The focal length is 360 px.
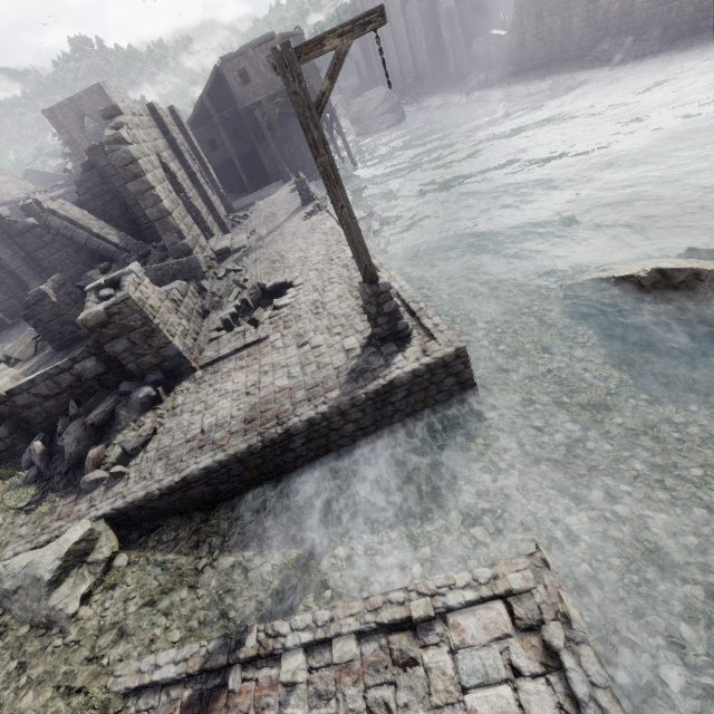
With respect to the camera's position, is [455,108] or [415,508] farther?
[455,108]

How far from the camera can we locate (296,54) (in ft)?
15.2

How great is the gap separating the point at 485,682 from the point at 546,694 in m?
0.52

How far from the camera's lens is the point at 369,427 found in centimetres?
665

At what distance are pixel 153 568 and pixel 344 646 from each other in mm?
3664

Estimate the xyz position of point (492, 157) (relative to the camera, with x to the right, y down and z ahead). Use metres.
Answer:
(7.90, -11.60, 20.80)

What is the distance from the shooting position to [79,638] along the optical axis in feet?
16.6

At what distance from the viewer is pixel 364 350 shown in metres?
7.28

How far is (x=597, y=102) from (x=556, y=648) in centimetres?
2791

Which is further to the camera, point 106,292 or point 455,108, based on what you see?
point 455,108

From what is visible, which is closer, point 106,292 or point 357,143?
point 106,292

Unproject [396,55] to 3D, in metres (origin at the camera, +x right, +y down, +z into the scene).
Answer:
(5.60, -42.66, 50.47)

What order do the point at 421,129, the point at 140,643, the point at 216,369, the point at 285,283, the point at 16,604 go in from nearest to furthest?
1. the point at 140,643
2. the point at 16,604
3. the point at 216,369
4. the point at 285,283
5. the point at 421,129

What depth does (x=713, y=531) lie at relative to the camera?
4.68 metres

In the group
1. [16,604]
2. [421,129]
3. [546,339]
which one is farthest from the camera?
[421,129]

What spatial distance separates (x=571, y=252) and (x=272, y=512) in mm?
10828

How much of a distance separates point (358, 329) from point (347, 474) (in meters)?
3.09

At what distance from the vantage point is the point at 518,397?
23.6 ft

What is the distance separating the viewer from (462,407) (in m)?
6.95

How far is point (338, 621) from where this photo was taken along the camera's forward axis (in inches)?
167

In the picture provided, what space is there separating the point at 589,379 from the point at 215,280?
38.3 ft

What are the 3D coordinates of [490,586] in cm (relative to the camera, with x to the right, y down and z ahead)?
(148, 254, 396)

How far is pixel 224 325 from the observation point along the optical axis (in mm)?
11234
